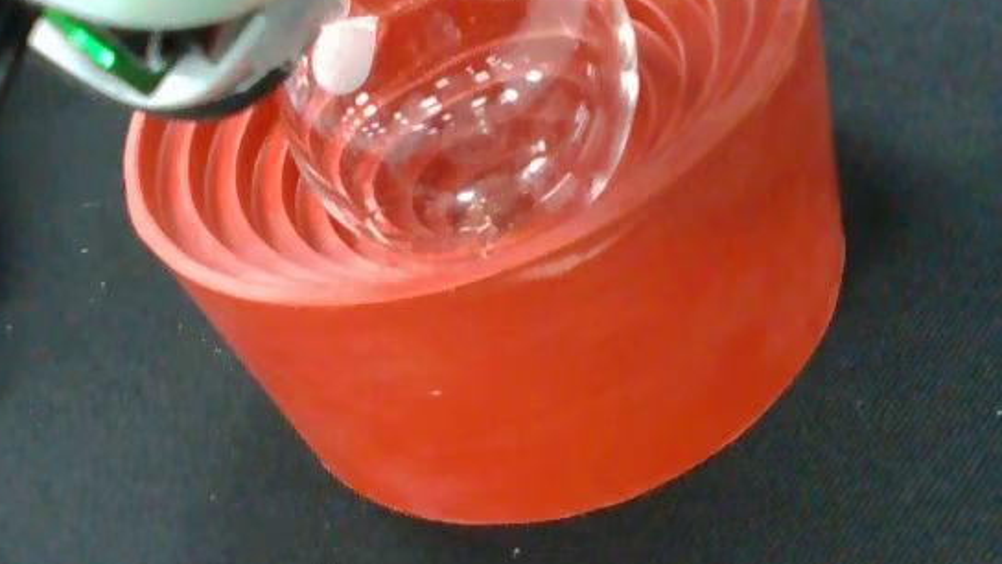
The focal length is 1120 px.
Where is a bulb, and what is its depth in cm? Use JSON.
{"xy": [459, 104], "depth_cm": 14.4}
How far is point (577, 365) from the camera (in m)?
0.129
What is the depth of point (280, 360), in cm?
13.9
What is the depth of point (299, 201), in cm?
16.2
